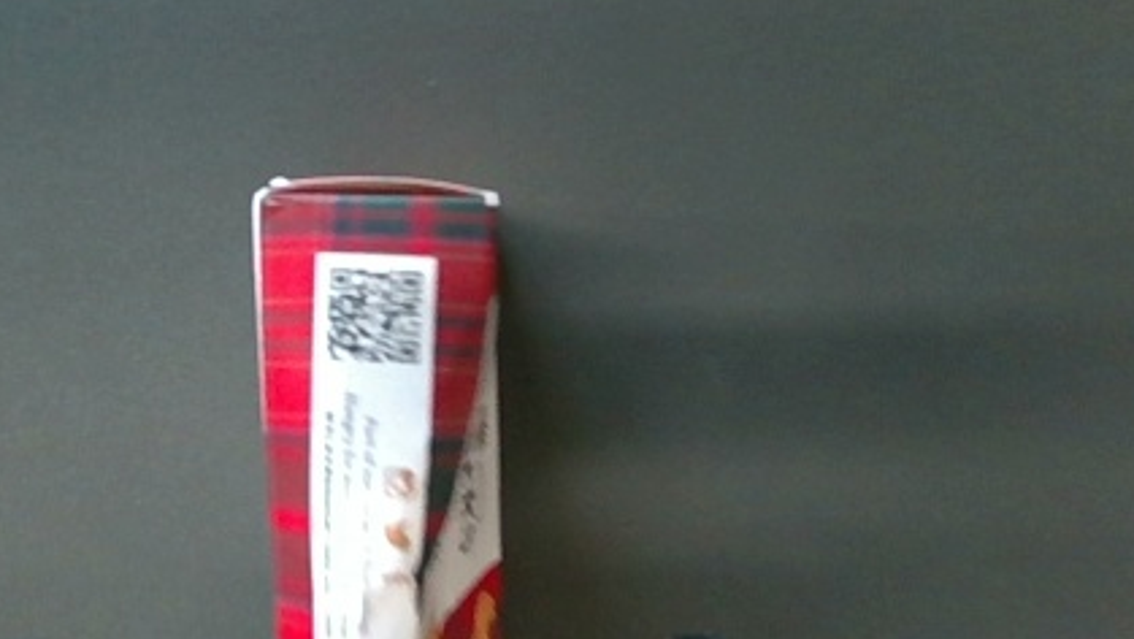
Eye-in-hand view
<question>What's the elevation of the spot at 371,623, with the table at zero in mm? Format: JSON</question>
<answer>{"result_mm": 109}</answer>
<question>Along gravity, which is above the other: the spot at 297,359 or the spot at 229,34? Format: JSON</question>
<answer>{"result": "spot at 297,359"}</answer>
